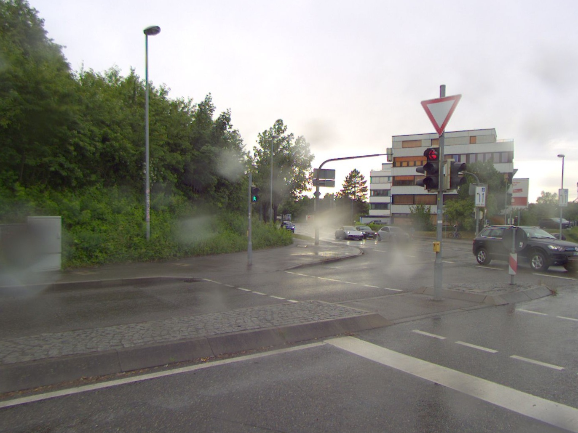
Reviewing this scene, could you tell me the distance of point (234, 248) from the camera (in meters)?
19.7

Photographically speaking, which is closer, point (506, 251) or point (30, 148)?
point (506, 251)

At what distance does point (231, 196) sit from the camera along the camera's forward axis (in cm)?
2804

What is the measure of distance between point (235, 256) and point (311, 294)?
8086 millimetres

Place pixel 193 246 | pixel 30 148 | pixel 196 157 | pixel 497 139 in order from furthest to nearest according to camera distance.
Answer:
pixel 497 139 > pixel 196 157 > pixel 193 246 > pixel 30 148

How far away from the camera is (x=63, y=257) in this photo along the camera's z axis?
1218 cm

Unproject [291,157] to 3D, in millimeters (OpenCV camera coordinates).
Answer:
(248, -6596, 48064)

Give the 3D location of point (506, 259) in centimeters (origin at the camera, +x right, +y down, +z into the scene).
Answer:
(529, 102, 1015)

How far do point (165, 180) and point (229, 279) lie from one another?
13.6 meters

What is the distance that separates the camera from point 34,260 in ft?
36.2

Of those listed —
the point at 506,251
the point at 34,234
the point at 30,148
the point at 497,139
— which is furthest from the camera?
the point at 497,139

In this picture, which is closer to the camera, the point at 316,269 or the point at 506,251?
the point at 506,251

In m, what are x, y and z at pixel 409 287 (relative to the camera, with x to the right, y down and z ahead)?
(2.88, 1.64, 9.96)

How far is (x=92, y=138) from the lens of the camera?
16393 millimetres

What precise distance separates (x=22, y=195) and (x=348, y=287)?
1072 cm

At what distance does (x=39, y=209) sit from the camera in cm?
1365

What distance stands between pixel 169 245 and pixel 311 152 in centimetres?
3558

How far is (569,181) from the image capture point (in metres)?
36.8

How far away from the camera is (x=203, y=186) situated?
2378cm

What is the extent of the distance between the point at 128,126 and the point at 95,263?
8706 mm

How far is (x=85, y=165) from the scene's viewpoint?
17.0 meters

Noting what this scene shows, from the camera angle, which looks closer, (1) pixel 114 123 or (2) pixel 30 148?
(2) pixel 30 148

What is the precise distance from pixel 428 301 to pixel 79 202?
12141mm
